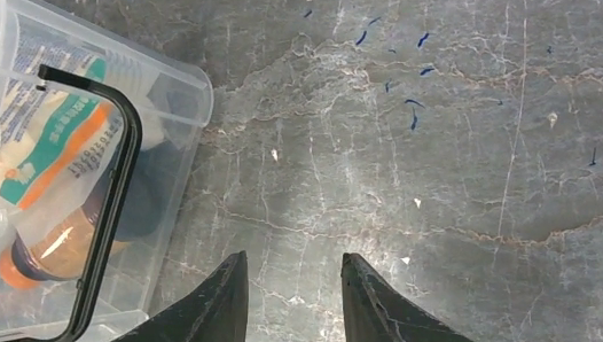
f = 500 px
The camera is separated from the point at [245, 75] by 25.2 cm.
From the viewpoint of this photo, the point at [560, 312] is 17.2 cm away.
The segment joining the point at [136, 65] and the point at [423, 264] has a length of 14.6 cm.
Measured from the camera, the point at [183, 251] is 25.9 cm away.
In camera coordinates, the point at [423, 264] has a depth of 19.7 cm.
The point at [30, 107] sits 22.4 cm from the camera.
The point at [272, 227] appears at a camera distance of 23.4 cm.
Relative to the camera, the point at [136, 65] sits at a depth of 21.5 cm.
